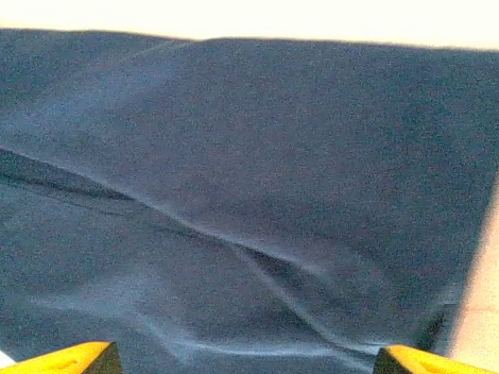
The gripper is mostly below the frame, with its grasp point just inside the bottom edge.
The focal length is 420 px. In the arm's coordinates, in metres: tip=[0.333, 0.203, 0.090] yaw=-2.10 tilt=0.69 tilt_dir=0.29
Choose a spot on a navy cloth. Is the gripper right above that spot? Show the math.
Navy cloth: pixel (254, 211)
Spot straight below the gripper: (347, 302)
Offset right in the image: about -0.042 m
Offset up in the image: about 0.034 m
Image right, in the arm's axes = (cos(yaw), sin(yaw)) = (cos(-2.10), sin(-2.10)) = (-0.505, -0.863)
Image up, in the arm's axes = (-sin(yaw), cos(yaw)) = (0.863, -0.505)
Move = offset right * image right + offset up * image up = -0.042 * (-0.505, -0.863) + 0.034 * (0.863, -0.505) = (0.051, 0.019) m
Goal = tip + move = (0.333, 0.203) + (0.051, 0.019) = (0.384, 0.222) m
Length of the move = sqrt(0.051^2 + 0.019^2) = 0.054 m
Lined up (within 0.02 m)? 0.054 >= 0.02, so no
